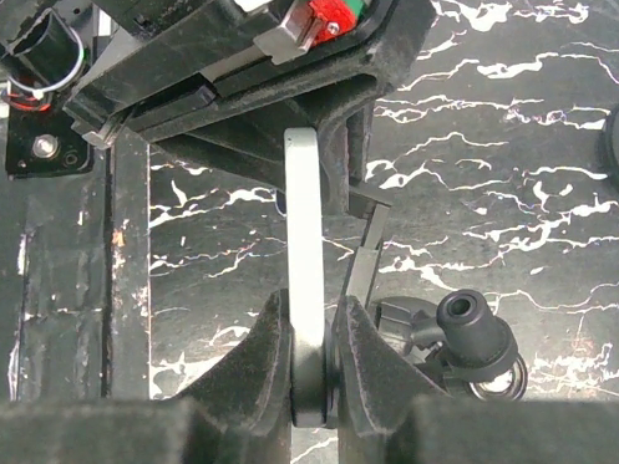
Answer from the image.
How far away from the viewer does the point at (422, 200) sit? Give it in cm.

Around 41.5 centimeters.

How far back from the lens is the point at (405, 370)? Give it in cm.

Around 9.1 centimeters.

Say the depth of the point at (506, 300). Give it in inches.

Around 15.4 inches.

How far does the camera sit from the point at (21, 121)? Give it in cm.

Around 45.2 centimeters.

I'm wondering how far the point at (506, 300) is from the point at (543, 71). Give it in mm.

Around 194 millimeters.

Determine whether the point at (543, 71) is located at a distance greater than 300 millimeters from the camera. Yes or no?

Yes.

